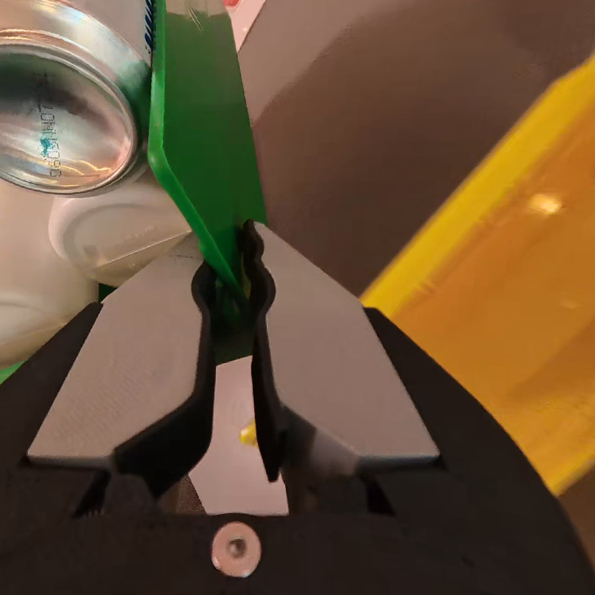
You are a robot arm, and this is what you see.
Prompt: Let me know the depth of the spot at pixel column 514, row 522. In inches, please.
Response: 2.5 inches

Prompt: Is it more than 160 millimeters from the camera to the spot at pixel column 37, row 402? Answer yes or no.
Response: no

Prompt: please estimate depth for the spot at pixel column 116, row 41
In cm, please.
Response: 8.8 centimeters

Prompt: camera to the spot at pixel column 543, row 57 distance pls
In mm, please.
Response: 309 millimeters

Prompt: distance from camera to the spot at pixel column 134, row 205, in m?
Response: 0.138 meters

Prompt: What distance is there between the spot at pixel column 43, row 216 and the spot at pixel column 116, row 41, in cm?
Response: 10.4 centimeters

